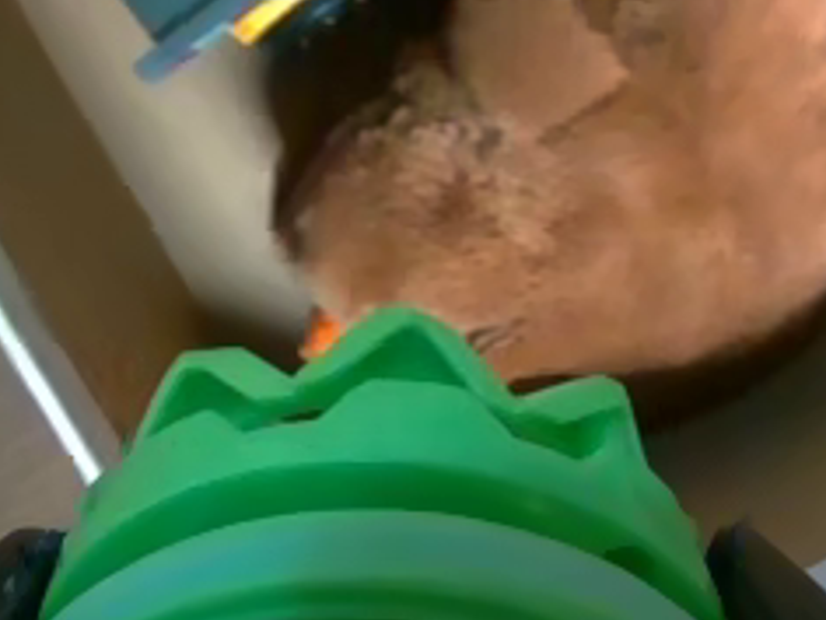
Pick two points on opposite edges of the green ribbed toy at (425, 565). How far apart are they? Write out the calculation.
True size ≈ 4.2 cm
Edge pixels: (61, 565), (701, 565)
Size in pixels = 701 − 61 = 640 px
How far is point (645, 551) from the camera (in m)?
0.07
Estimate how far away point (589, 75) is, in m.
0.18
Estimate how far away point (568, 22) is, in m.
0.18
